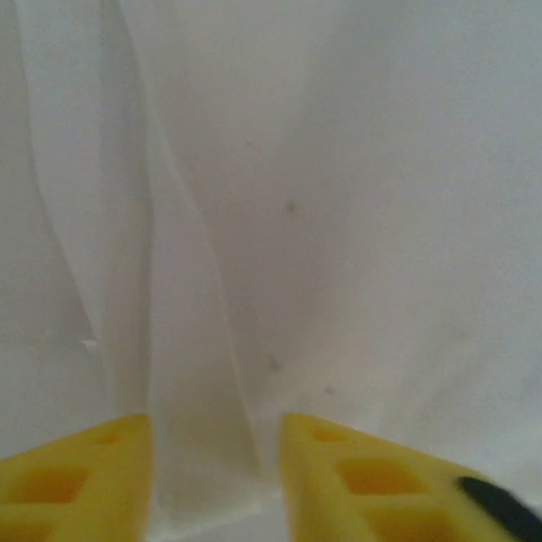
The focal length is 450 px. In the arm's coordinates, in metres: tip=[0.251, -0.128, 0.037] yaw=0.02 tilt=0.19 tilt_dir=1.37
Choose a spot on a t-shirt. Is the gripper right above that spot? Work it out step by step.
T-shirt: pixel (198, 374)
Spot straight below the gripper: (214, 416)
Error right in the image ≈ -0.003 m
Error up in the image ≈ 0.010 m
Image right, in the arm's axes = (cos(yaw), sin(yaw)) = (cos(0.02), sin(0.02)) = (1.000, 0.020)
Image up, in the arm's axes = (-sin(yaw), cos(yaw)) = (-0.020, 1.000)
Move = error right · image right + error up · image up = -0.003 · (1.000, 0.020) + 0.010 · (-0.020, 1.000) = (-0.003, 0.010) m
Target = tip + move = (0.251, -0.128) + (-0.003, 0.010) = (0.248, -0.118) m
Distance to move = √((-0.003)² + 0.010²) = 0.010 m
Lined up (within 0.02 m)? 0.010 < 0.02, so yes
